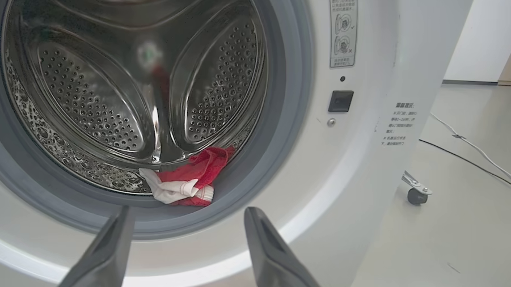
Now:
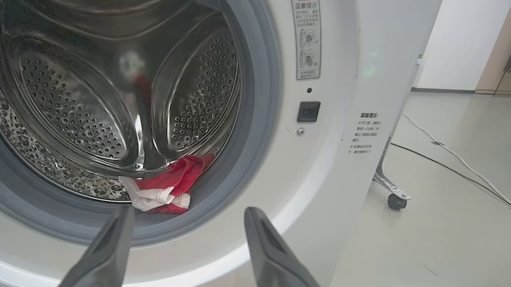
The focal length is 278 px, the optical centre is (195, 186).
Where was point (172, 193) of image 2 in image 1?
[196, 186]
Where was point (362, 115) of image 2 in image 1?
[397, 105]
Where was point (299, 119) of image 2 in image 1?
[331, 109]
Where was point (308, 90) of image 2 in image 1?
[341, 78]
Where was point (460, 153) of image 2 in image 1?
[482, 147]
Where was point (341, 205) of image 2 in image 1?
[370, 199]
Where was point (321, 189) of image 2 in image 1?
[350, 182]
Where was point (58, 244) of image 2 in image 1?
[81, 235]
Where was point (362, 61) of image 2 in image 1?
[400, 48]
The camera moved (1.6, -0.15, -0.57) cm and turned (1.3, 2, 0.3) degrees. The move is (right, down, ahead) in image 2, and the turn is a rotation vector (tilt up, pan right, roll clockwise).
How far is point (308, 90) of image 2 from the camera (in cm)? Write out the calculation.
In image 1: (341, 78)
Lens distortion: small
Corrected for the turn = (341, 78) rotated by (-1.3, -2, -0.3) degrees = (327, 86)
Shift in x = 327 - 308 = 19 px
Pixels from centre = 327 - 195 = 132 px
Depth = (focal length × move right - pixels from centre × move ahead) / shift = (278 × 1.6 - 132 × (-0.57)) / 19 = (444.8 - (-75.24)) / 19 = 520.04 / 19 = 27.4 cm
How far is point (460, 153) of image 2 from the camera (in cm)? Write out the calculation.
In image 1: (482, 147)
Lens distortion: too large to triangulate
Estimated depth ≈ 140.6 cm
